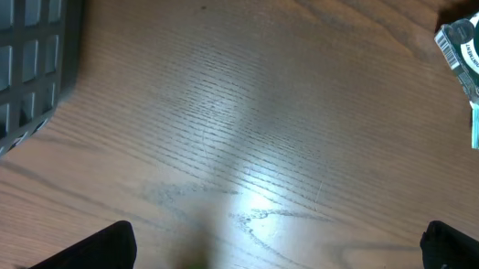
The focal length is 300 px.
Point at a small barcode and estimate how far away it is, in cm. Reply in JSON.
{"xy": [441, 38], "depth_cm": 23.2}
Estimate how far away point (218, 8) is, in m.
0.242
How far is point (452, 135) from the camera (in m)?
0.278
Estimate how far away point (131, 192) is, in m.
0.313
